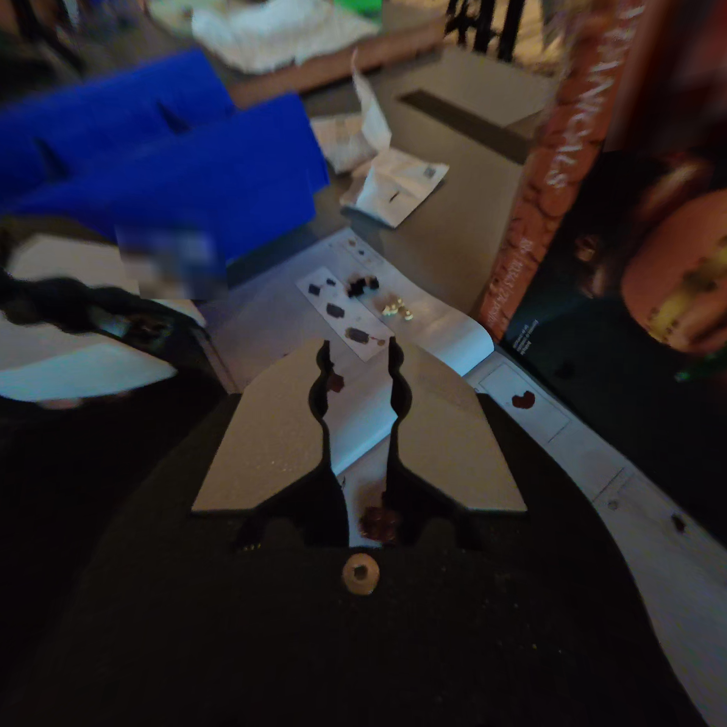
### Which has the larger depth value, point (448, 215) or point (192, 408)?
The more distant is point (448, 215).

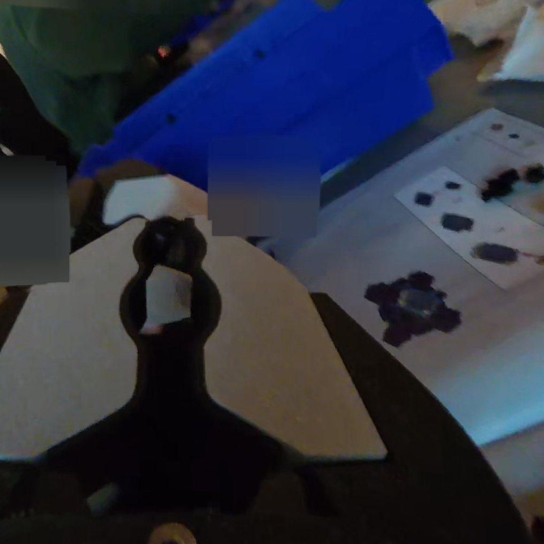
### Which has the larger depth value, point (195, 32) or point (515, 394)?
The more distant is point (195, 32).

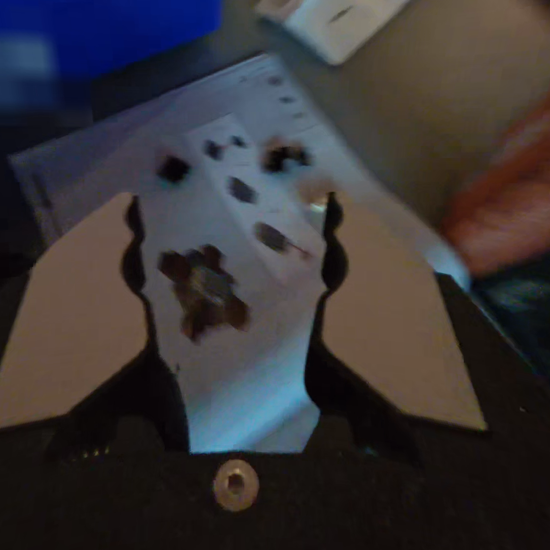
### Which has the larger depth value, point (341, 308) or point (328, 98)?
The more distant is point (328, 98).

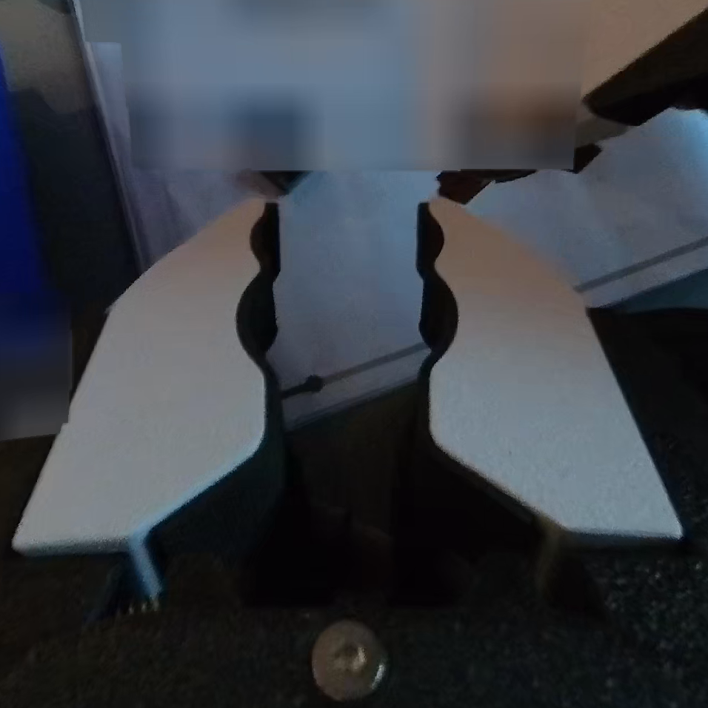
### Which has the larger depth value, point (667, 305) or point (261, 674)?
The more distant is point (667, 305).

